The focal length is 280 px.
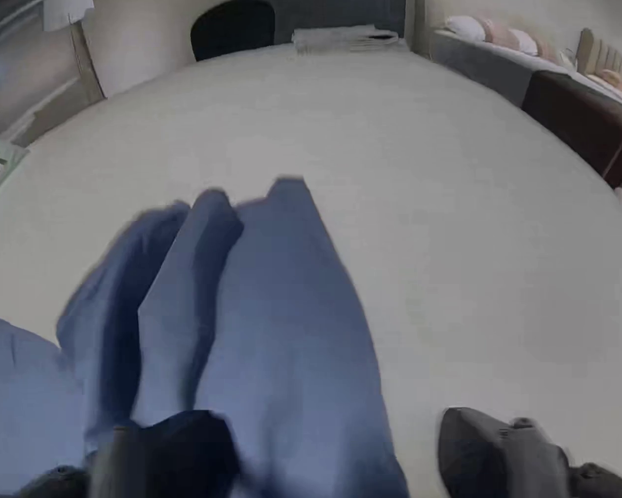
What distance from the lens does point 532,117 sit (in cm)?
104.9

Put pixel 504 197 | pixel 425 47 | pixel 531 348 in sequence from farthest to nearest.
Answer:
pixel 425 47 > pixel 504 197 > pixel 531 348

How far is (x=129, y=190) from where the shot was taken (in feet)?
0.85

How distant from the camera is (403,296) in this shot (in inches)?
5.73

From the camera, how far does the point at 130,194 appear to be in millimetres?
252

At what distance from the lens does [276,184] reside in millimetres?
219

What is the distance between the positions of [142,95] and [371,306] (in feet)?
2.83

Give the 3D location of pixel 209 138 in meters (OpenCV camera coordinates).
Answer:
(-0.121, -0.133, 0.309)

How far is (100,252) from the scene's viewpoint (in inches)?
7.81

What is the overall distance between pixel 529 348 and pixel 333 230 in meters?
0.14

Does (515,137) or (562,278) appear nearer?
(562,278)

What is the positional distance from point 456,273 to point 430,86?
412mm

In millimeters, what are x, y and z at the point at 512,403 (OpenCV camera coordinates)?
(98, 73, 98)

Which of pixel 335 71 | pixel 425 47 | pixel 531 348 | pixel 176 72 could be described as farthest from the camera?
pixel 425 47

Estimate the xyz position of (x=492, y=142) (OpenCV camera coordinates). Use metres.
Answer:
(0.204, -0.131, 0.267)

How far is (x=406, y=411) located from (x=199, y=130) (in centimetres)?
37.4

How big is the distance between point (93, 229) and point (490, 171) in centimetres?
38.2

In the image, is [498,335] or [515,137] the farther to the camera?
[515,137]

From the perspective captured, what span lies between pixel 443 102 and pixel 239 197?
12.99 inches

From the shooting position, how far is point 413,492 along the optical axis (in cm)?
8.1

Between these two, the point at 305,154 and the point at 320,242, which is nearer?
the point at 320,242

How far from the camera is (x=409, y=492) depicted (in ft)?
0.27

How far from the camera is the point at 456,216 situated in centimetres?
18.5
